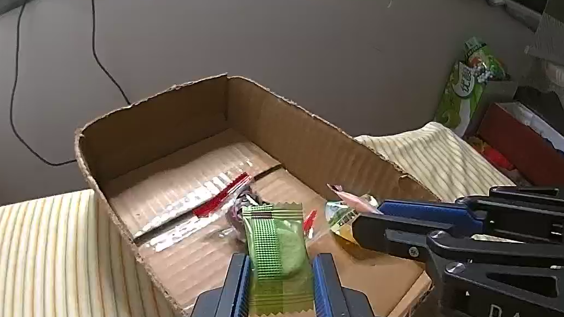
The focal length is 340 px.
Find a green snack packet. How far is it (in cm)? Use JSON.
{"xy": [278, 251], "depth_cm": 12.0}
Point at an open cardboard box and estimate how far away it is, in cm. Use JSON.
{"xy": [157, 136], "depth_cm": 29.6}
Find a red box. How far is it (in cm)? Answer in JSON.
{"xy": [535, 142], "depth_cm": 63.1}
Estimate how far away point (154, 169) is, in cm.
29.4
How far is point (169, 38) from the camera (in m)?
0.498
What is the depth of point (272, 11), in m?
0.535
